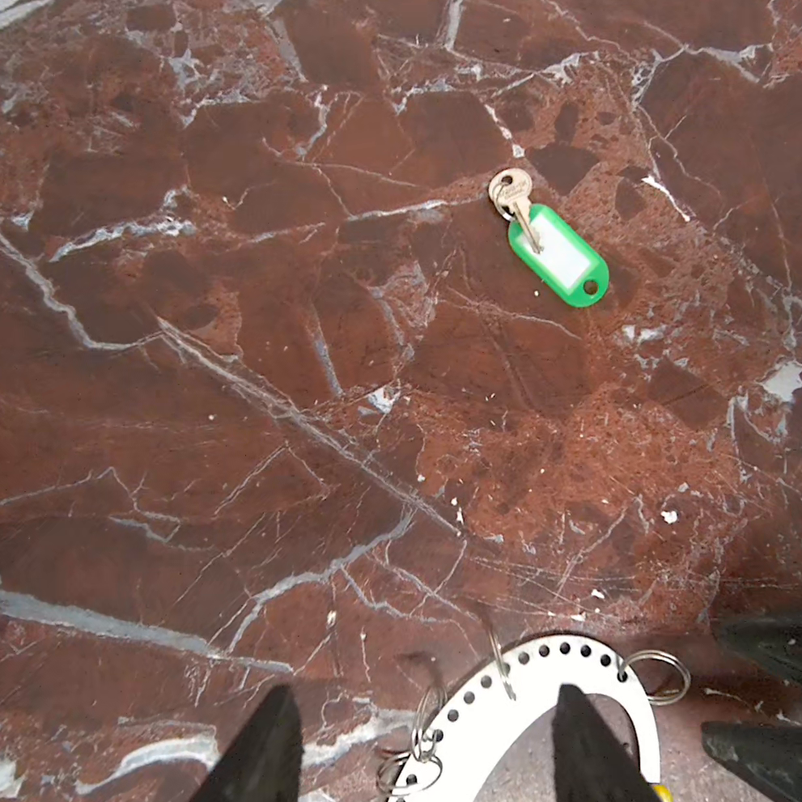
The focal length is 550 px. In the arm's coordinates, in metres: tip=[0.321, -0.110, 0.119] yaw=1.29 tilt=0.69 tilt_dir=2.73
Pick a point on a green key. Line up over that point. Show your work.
Green key: at (559, 256)
Where the gripper would land: (388, 624)
Gap right in the image ≈ 0.070 m
Gap up in the image ≈ 0.136 m
Image right, in the arm's axes = (cos(yaw), sin(yaw)) = (cos(1.29), sin(1.29)) = (0.277, 0.961)
Image up, in the arm's axes = (-sin(yaw), cos(yaw)) = (-0.961, 0.277)
Move = gap right × image right + gap up × image up = 0.070 × (0.277, 0.961) + 0.136 × (-0.961, 0.277) = (-0.111, 0.105) m
New position = tip + move = (0.321, -0.110) + (-0.111, 0.105) = (0.210, -0.005) m
Length of the move = √((-0.111)² + 0.105²) = 0.153 m
Already lined up (within 0.02 m)? 0.153 ≥ 0.02, so no
